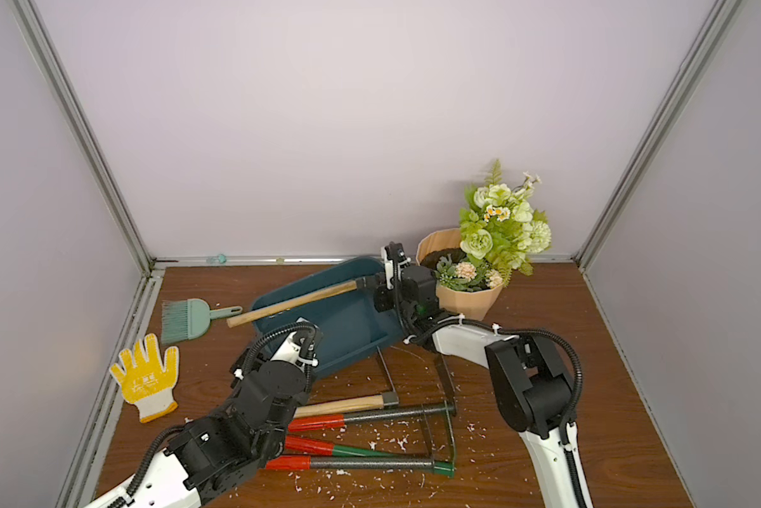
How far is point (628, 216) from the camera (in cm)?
110.0
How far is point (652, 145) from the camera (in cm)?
96.9
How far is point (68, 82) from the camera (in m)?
0.899
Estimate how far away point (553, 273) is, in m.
1.270
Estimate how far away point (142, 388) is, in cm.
99.0
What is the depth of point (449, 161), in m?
1.025
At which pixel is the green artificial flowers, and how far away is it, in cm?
(501, 236), 89.7 cm
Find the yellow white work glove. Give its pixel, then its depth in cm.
(148, 383), 100.4 cm
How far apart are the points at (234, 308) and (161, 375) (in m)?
0.229
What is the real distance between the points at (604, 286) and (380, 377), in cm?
68.7
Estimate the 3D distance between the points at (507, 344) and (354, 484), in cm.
41.0
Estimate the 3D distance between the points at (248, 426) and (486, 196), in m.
0.652
